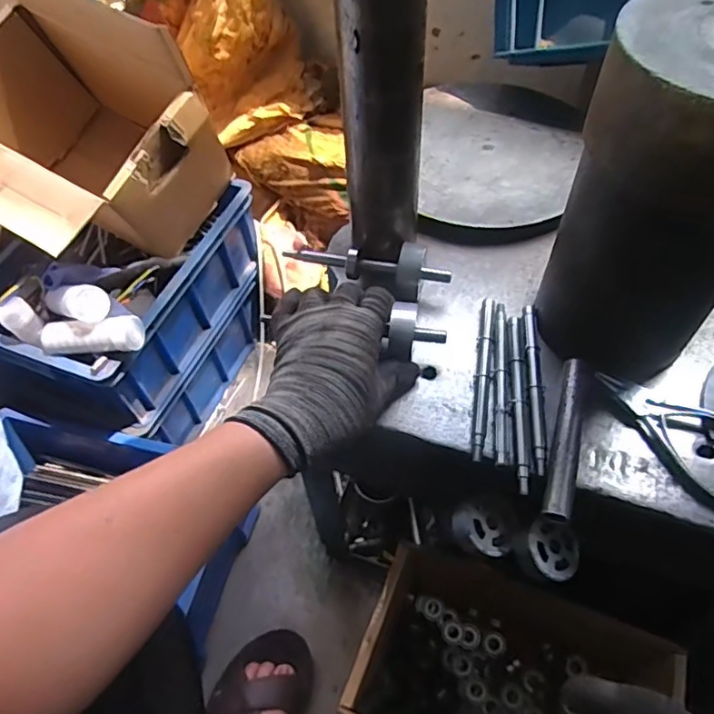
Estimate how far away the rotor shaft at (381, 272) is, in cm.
53.5
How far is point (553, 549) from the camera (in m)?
0.463
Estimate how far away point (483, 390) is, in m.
0.482
